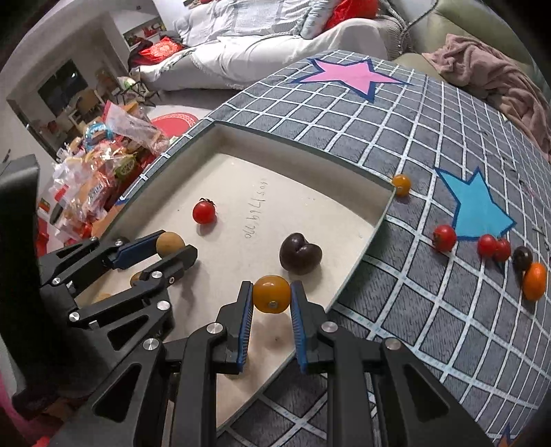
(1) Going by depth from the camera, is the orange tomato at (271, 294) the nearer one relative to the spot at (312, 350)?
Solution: no
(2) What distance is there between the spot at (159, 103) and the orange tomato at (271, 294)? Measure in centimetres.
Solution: 273.5 centimetres
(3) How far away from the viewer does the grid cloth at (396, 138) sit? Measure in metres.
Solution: 0.197 metres
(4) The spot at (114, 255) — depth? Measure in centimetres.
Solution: 12.7 centimetres
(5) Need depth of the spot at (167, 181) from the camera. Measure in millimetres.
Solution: 211 millimetres
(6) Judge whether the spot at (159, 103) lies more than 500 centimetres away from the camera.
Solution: no
